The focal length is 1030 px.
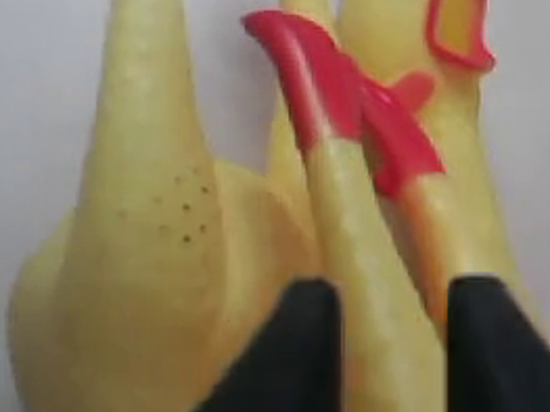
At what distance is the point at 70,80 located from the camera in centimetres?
32.7

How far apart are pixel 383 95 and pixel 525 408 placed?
17.1 centimetres

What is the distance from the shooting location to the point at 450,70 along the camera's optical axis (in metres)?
0.284

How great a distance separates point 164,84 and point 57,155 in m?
0.100

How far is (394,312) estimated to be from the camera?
18.5 centimetres

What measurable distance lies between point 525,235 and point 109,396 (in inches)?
6.02

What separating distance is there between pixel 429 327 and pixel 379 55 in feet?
0.407

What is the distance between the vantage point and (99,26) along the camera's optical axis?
33.3cm

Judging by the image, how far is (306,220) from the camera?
0.264 meters

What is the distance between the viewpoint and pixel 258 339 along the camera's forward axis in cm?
10.4

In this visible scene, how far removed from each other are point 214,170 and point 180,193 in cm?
2.2

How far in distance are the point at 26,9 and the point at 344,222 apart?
177mm

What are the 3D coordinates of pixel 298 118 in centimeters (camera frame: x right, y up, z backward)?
(0.5, 1.8, -21.1)

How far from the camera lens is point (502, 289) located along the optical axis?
0.113 metres

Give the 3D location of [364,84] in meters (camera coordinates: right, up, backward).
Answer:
(0.022, 0.030, -0.251)

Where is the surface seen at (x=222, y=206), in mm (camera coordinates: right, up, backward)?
(-12, 0, -242)

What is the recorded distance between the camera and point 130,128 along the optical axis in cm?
22.7

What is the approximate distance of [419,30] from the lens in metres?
0.288
